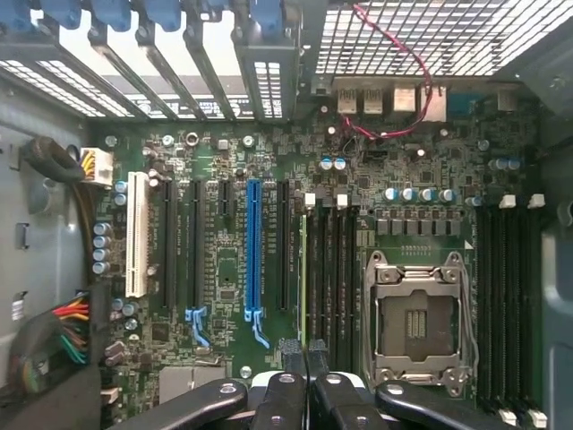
The motherboard near (225,270) lies at roughly 25.2 cm from the camera.
The camera sees the empty processor socket near (420,313) at a depth of 24.8 cm.
Behind the surface at (25,408), at a greater camera distance, sits the surface at (180,235), by 8.8 cm.
distance from the motherboard near (225,270) to the empty processor socket near (420,313) is roughly 14.2 cm
In camera coordinates, the surface at (555,35) has a depth of 16.7 cm.
A string stretched from the surface at (25,408) to the surface at (555,35) would measure 30.9 cm.
Between the surface at (17,81) and the surface at (182,372), the lens is nearest to the surface at (17,81).
The estimated depth of the surface at (336,300) from the camera is 24.9 cm.
